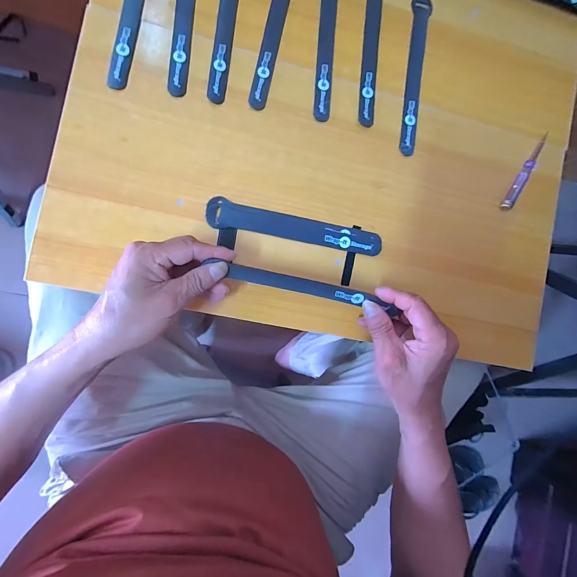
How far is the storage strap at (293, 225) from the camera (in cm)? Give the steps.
Edge pixels: (205, 210), (380, 251)
True span across the line of sight ≈ 20.6 cm
Span in pixels = √((380 - 205)² + (251 - 210)²) = 180 px
Focal length ≈ 300 px
Distance = focal length × true span / span in pixels = 300 × 20.6 / 180 = 34.3 cm
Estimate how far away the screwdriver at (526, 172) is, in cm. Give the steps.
Edge pixels: (547, 134), (503, 210)
True span across the line of sight ≈ 11.1 cm
Span in pixels = √((547 - 503)² + (210 - 134)²) = 88 px
Distance = focal length × true span / span in pixels = 300 × 11.1 / 88 = 37.8 cm
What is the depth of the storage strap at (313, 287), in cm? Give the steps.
Edge pixels: (228, 269), (399, 310)
True span across the line of sight ≈ 17.9 cm
Span in pixels = √((399 - 228)² + (310 - 269)²) = 176 px
Distance = focal length × true span / span in pixels = 300 × 17.9 / 176 = 30.5 cm
